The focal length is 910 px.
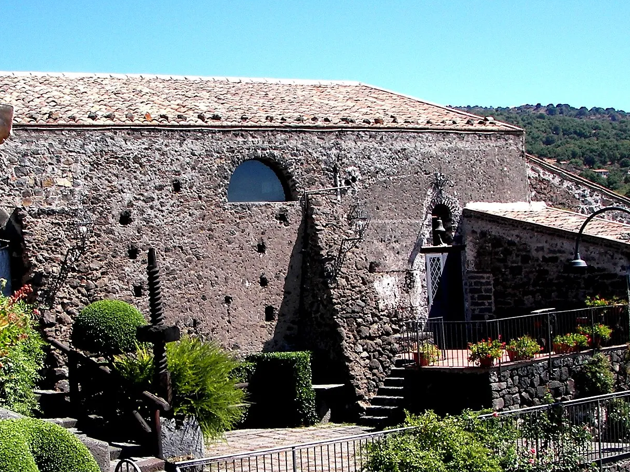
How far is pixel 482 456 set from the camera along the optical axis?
1083cm

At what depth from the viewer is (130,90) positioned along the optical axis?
18.3m

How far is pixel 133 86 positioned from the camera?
18641 mm

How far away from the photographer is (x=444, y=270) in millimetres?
19618

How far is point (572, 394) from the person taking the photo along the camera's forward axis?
1669 centimetres

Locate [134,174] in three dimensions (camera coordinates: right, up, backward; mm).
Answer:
(-3205, 1105, -15982)

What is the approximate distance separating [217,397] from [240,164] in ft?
20.8

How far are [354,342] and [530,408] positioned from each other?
15.4 ft

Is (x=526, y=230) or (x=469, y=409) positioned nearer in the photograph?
(x=469, y=409)

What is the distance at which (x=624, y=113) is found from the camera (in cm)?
7278

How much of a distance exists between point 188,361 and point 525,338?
678 centimetres

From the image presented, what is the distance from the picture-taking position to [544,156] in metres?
50.5

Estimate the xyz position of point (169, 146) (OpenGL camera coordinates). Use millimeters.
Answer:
(-2654, 1633, -16473)

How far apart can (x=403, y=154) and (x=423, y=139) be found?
2.17 feet

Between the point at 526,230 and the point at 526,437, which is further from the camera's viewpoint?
the point at 526,230

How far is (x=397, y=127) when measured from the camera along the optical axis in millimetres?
19282

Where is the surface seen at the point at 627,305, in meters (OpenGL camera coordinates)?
(5.84, -1.33, -17.54)

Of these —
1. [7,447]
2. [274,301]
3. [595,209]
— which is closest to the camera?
[7,447]

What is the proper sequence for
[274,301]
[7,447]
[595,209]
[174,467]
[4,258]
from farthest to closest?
1. [595,209]
2. [274,301]
3. [4,258]
4. [174,467]
5. [7,447]

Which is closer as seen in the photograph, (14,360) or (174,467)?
(174,467)

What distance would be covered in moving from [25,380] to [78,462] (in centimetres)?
547

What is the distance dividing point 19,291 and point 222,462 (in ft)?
25.4

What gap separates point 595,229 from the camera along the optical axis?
18.8 m
